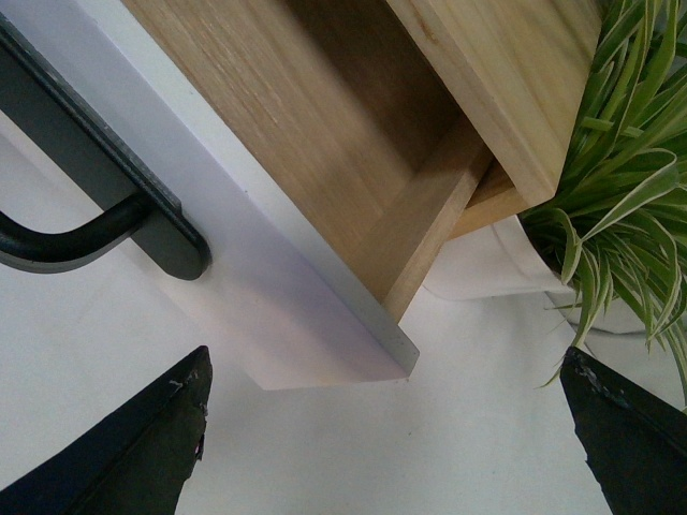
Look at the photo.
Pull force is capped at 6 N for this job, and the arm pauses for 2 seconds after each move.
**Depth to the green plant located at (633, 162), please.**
10.9 in.

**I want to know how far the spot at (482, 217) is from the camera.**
7.5 in.

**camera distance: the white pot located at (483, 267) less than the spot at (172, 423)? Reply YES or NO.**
NO.

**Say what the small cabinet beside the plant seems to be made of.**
It seems to be made of light-coloured wood.

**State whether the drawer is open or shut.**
Open

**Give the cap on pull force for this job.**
6 N

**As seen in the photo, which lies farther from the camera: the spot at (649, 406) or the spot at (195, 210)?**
The spot at (195, 210).

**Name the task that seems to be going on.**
Opening or closing a drawer

